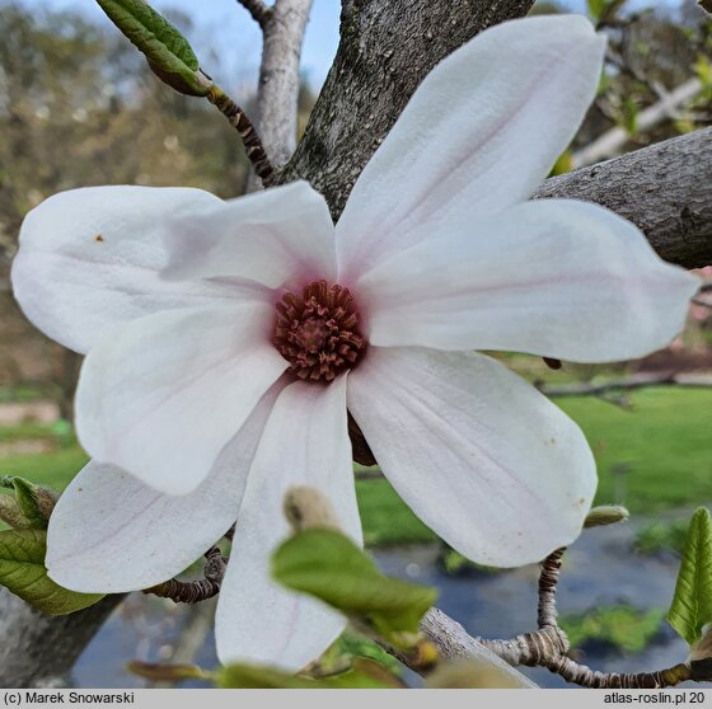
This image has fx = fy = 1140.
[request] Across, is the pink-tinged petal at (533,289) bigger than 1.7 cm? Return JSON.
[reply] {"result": true}
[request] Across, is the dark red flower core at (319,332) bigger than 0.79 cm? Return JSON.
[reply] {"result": true}
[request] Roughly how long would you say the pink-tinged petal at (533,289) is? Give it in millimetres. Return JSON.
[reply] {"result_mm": 66}
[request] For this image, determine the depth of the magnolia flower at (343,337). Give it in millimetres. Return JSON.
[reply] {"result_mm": 253}
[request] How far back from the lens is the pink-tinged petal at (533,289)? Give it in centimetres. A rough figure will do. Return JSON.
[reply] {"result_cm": 22}
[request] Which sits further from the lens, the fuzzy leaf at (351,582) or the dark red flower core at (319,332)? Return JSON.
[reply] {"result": "dark red flower core"}
